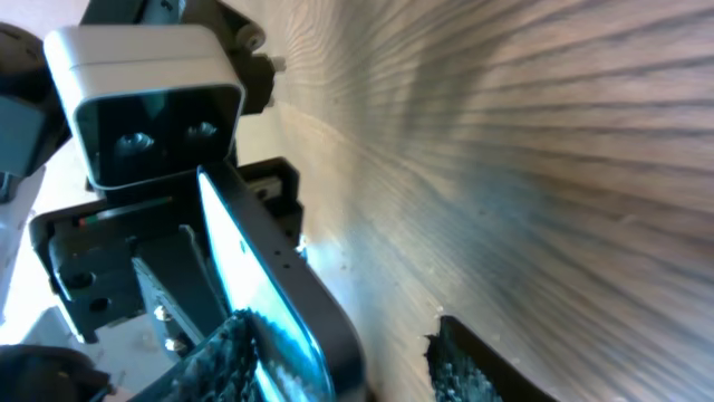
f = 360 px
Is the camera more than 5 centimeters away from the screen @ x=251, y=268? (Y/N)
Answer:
Y
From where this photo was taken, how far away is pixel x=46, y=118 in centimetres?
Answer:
16.9 centimeters
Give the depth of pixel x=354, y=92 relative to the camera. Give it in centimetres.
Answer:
25.8 centimeters
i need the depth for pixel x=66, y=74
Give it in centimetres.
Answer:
8.8 centimeters
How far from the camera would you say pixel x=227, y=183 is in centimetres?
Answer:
10.0 centimeters
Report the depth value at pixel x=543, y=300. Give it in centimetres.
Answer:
12.1 centimeters
